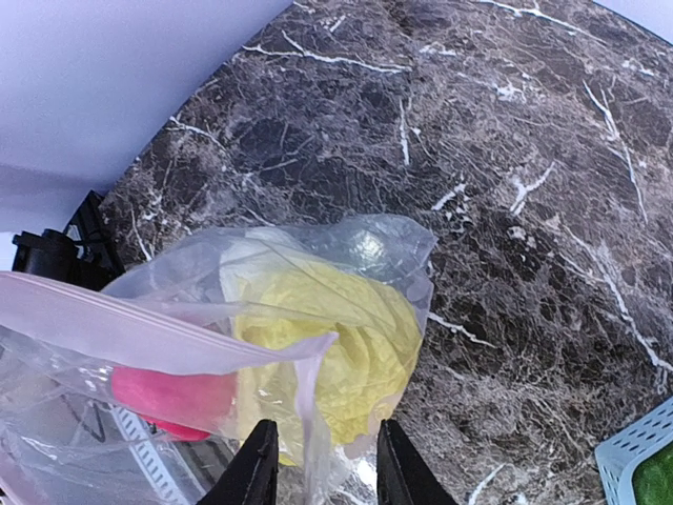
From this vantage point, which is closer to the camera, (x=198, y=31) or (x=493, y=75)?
(x=493, y=75)

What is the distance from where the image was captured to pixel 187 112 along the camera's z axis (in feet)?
1.618

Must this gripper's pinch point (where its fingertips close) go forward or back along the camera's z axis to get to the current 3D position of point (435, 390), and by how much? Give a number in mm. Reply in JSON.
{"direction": "forward", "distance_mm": 172}

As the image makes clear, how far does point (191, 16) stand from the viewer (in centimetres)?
44.3

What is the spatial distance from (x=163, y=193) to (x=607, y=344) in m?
0.525

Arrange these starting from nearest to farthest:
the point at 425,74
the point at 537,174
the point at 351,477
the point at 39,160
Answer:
the point at 351,477 → the point at 537,174 → the point at 425,74 → the point at 39,160

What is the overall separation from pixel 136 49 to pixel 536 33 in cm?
54.8

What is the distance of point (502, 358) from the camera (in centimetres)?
25.5

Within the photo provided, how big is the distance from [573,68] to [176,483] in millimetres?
629

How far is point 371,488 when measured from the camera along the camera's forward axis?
0.835 feet

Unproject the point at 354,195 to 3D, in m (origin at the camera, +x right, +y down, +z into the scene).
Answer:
(0.027, -0.056, 0.346)

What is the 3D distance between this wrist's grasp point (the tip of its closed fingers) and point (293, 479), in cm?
23.9

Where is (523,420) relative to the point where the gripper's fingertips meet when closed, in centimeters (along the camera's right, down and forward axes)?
(15.3, 7.9, 13.9)

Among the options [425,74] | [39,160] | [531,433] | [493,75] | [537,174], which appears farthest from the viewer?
[39,160]

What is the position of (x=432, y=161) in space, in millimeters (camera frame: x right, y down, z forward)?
(101, -88, 327)

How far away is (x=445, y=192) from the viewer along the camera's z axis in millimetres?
314

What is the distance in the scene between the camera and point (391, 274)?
302mm

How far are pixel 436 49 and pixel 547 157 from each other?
188mm

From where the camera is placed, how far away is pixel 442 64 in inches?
14.13

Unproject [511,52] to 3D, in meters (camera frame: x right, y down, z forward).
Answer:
(0.213, -0.232, 0.334)

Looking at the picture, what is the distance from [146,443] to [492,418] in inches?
14.17

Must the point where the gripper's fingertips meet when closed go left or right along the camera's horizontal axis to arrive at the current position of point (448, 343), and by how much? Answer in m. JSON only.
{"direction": "right", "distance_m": 0.098}

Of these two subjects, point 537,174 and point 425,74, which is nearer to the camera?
point 537,174

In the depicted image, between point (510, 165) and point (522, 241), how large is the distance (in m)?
0.075

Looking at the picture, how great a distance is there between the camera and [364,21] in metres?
0.426

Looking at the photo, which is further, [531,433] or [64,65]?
[64,65]

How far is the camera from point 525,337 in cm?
25.2
